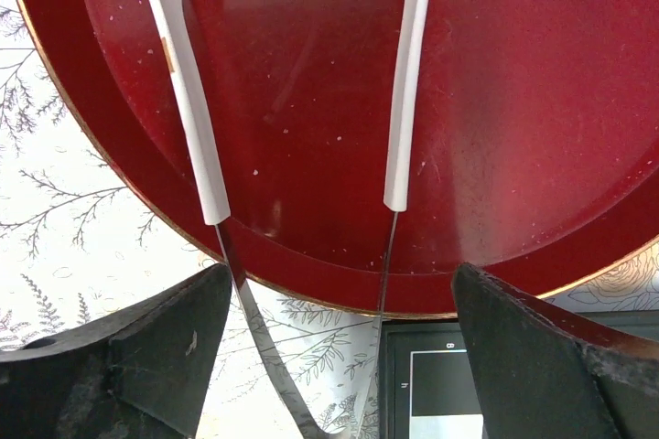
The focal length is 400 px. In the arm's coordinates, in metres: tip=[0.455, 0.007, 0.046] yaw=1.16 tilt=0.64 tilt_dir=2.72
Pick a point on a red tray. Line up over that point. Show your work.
Red tray: at (569, 142)
Going straight down, the gripper lands at: (341, 245)
Error right in the image ≈ 0.101 m
Error up in the image ≈ 0.046 m
Image right, in the arm's axes = (cos(yaw), sin(yaw)) = (cos(1.16), sin(1.16)) = (0.399, 0.917)
Image up, in the arm's axes = (-sin(yaw), cos(yaw)) = (-0.917, 0.399)
Move = error right · image right + error up · image up = 0.101 · (0.399, 0.917) + 0.046 · (-0.917, 0.399) = (-0.002, 0.111) m
New position = tip + move = (0.455, 0.007) + (-0.002, 0.111) = (0.453, 0.118) m
Distance to move = √((-0.002)² + 0.111²) = 0.111 m
Lined up already (within 0.02 m)? 0.111 ≥ 0.02, so no
